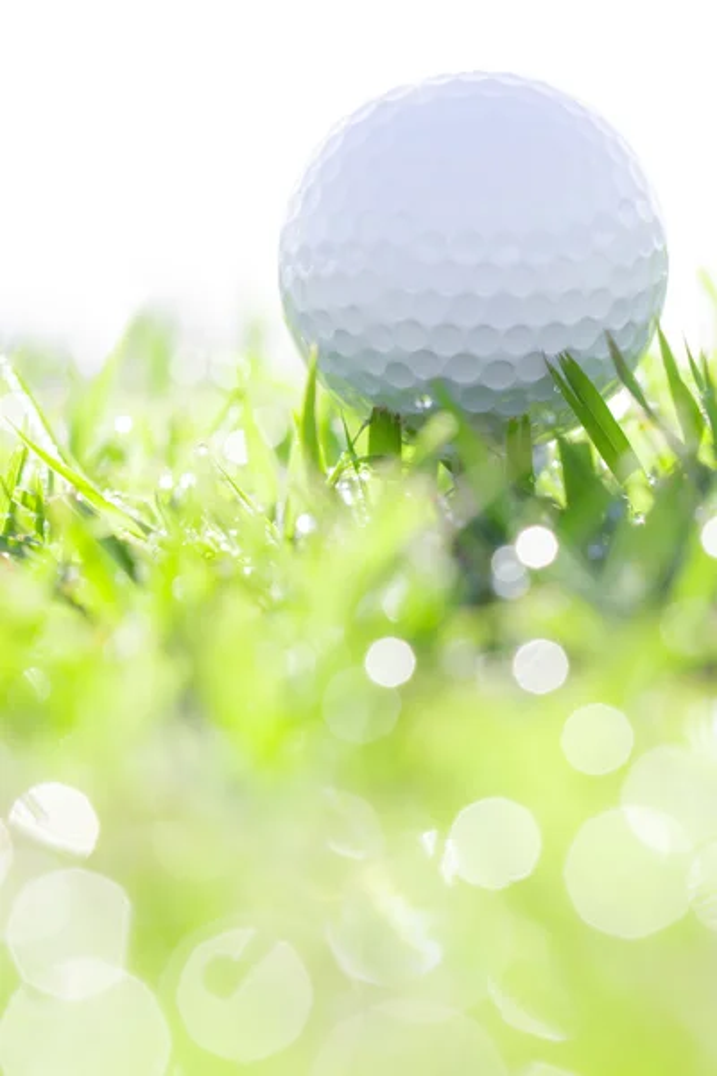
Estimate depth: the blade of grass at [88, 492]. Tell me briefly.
About 16.3 cm.

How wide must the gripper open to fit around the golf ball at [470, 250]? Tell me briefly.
Maybe 4.4 cm.

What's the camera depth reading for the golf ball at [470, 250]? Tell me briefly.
About 19.7 cm.

